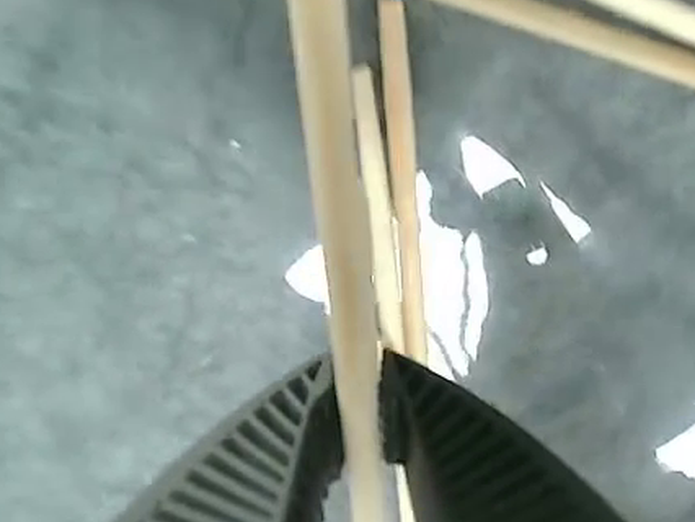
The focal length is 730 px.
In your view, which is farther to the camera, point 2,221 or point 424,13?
point 2,221

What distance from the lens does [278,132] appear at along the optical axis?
6.18 inches

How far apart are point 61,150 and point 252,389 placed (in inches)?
2.87

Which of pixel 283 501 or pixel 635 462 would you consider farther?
pixel 635 462

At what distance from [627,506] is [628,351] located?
0.187 ft

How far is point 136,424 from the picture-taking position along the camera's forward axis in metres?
0.197

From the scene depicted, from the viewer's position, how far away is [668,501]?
21.0 centimetres

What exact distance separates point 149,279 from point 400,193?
62 millimetres

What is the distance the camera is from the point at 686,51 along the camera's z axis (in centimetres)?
14.6

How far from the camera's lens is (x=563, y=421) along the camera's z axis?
19.6 centimetres

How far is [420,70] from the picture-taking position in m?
0.150

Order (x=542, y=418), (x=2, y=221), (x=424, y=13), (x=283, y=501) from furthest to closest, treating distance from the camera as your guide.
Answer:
(x=542, y=418), (x=2, y=221), (x=424, y=13), (x=283, y=501)

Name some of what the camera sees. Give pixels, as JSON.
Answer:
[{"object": "held chopstick", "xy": [318, 152]}]

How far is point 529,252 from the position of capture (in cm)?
17.0

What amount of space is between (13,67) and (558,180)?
0.115 meters

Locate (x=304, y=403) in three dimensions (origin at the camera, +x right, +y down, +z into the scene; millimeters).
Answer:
(-6, 22, 113)

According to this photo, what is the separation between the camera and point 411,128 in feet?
0.510

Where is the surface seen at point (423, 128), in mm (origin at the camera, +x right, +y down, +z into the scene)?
(16, -28, 156)
